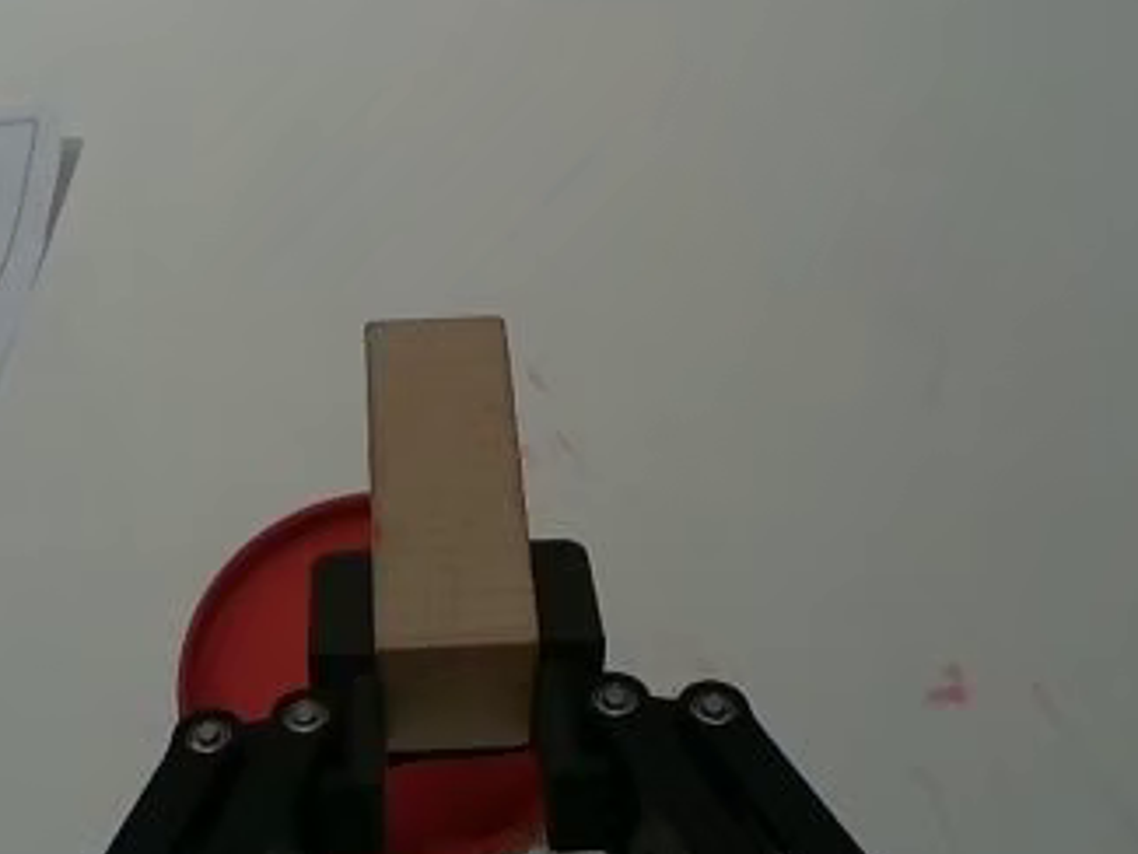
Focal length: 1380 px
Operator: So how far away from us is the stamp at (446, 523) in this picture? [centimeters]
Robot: about 16.4 centimeters
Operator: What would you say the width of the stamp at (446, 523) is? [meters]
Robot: about 0.018 meters
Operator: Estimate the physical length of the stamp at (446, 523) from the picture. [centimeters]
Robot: about 5.2 centimeters
